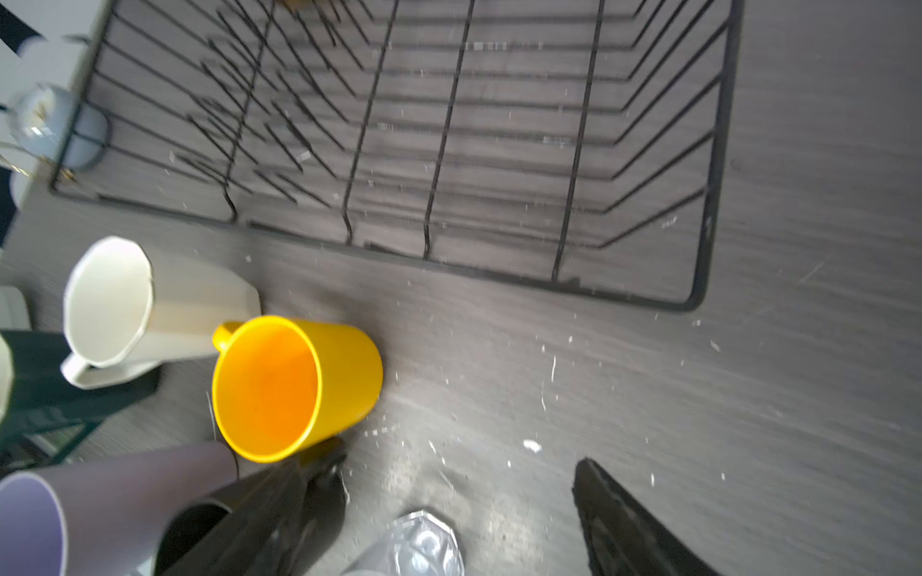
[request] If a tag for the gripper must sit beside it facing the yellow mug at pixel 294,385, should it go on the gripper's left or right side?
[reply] left
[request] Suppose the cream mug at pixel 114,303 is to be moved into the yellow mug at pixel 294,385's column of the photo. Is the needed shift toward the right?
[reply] yes
